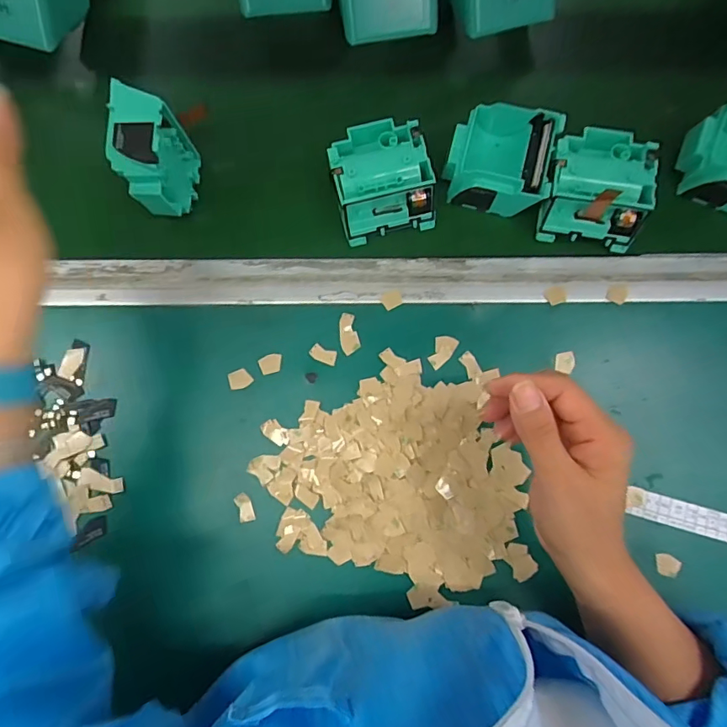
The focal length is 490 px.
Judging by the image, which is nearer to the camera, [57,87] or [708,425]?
[57,87]

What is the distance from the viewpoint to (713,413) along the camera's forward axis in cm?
47.2

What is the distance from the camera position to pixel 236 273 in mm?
394

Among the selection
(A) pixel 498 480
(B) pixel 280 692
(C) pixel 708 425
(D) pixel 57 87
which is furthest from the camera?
(C) pixel 708 425

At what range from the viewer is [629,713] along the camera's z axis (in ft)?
0.666

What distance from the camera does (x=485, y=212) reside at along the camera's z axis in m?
0.407

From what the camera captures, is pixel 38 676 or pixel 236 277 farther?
pixel 236 277

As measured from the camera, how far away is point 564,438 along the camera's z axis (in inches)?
10.83

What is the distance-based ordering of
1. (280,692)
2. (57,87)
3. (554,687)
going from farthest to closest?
(57,87) > (554,687) > (280,692)

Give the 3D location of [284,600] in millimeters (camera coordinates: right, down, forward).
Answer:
(-58, 176, 367)

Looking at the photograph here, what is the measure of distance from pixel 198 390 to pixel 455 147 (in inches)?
10.83

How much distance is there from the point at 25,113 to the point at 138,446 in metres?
0.322

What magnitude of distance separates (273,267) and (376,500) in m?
0.197

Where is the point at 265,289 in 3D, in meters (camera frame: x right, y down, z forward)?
(-0.078, -0.059, 0.392)

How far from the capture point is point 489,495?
1.186ft

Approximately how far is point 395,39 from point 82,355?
367 mm

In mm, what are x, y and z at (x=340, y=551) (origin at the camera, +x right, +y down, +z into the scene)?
(-17, 136, 357)

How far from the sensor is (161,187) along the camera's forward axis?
1.171 ft

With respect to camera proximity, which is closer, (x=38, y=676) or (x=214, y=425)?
(x=38, y=676)

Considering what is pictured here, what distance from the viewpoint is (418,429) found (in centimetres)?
36.4

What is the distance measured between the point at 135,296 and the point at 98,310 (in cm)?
3.0

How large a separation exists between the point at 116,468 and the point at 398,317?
0.791ft

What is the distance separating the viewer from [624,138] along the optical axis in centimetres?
37.1
